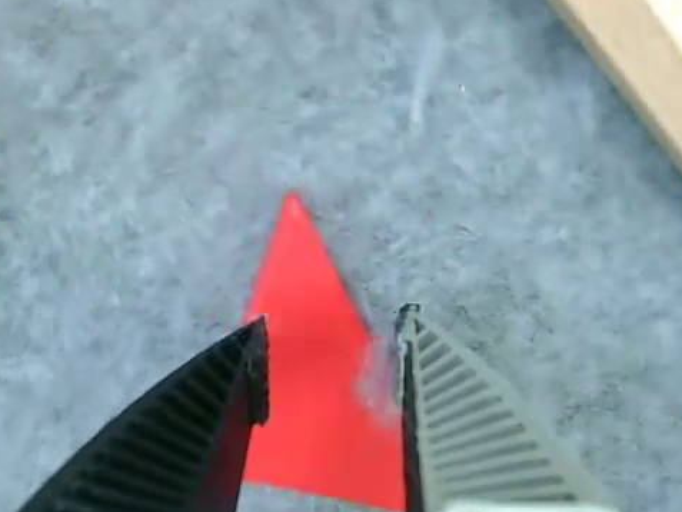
0.17 m — is the red triangle near column 302, row 289 closer than that to the camera?
Yes
What depth does the camera see the spot at pixel column 300, row 486 at, in m? Roughly is fine. Number only.
0.16
What distance is the spot at pixel column 551, row 425 from the camera at, in m? Roughly is fine. Number only.
0.16
